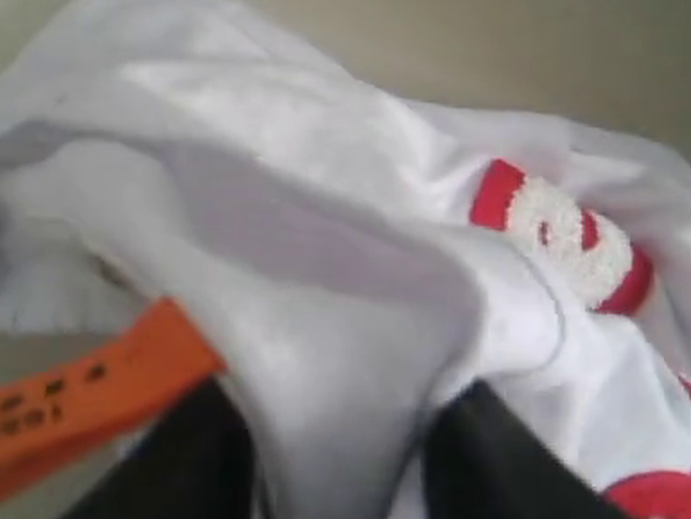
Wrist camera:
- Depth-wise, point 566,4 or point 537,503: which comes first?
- Point 537,503.
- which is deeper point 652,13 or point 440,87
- Point 652,13.
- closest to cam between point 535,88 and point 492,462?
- Point 492,462.
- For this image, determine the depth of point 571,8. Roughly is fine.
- 38 cm.
